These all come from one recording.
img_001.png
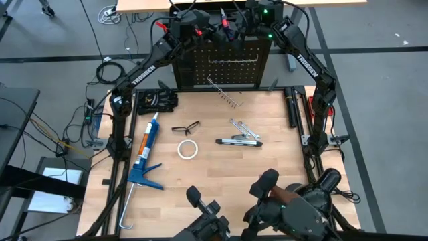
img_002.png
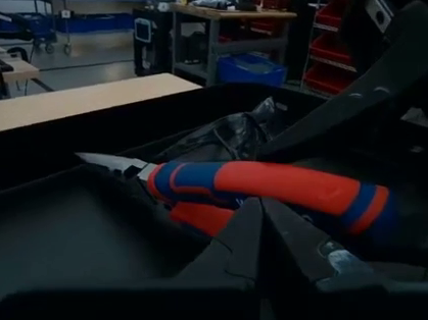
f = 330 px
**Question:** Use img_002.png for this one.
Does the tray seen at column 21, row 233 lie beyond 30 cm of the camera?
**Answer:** No.

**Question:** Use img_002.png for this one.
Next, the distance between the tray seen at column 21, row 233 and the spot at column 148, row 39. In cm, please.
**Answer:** 375

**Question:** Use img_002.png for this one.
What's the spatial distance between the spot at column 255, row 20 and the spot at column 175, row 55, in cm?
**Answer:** 100

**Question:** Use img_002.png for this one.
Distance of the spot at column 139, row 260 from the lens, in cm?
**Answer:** 17

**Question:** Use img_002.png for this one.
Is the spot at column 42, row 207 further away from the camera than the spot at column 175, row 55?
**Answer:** No.

